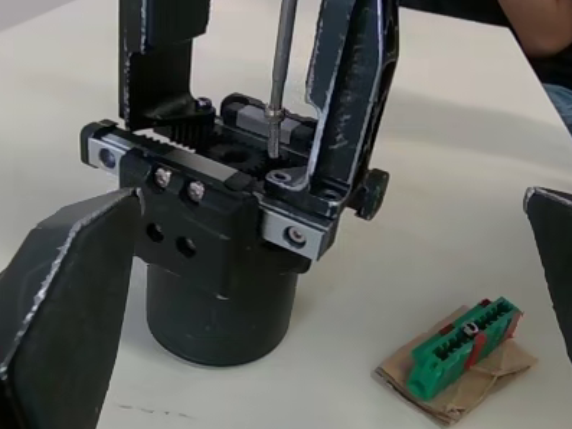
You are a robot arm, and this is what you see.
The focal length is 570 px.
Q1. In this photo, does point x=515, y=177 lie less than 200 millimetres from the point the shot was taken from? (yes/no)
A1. no

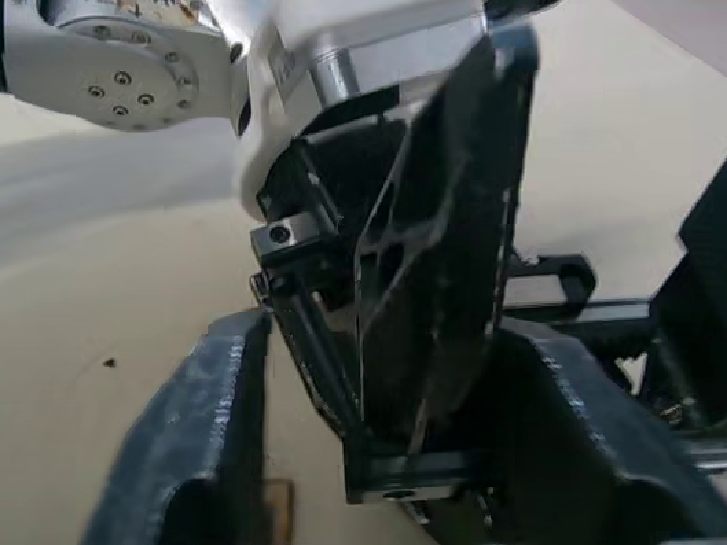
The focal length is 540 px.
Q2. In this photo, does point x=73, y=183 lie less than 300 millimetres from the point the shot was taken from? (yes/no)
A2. yes

